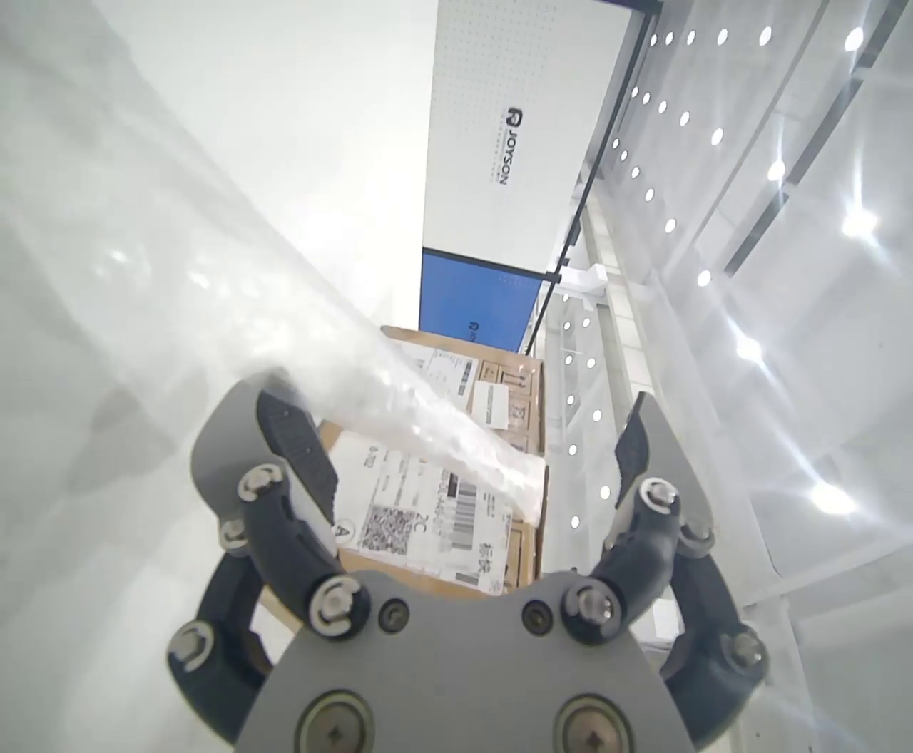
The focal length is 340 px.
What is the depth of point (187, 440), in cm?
13.1
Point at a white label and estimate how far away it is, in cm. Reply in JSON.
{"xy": [489, 398], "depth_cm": 29.3}
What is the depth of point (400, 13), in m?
0.204
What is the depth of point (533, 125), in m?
1.863
